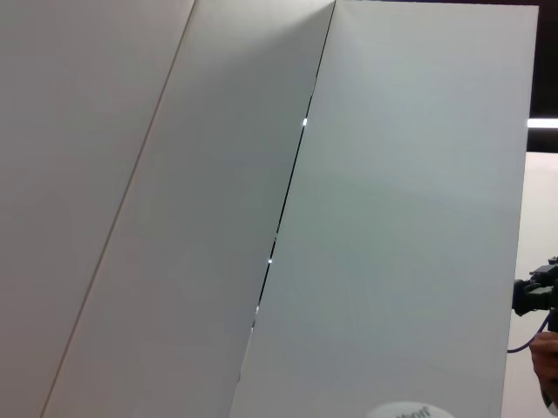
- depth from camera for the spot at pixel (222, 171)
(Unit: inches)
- 30.7 in
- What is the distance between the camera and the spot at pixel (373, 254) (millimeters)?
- 921 mm
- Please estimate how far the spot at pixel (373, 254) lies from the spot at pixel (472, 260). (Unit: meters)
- 0.160 m
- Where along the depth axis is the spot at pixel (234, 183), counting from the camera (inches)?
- 32.1 in
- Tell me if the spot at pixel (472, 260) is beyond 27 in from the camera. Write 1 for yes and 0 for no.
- 1
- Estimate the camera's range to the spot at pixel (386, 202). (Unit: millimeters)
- 951 mm
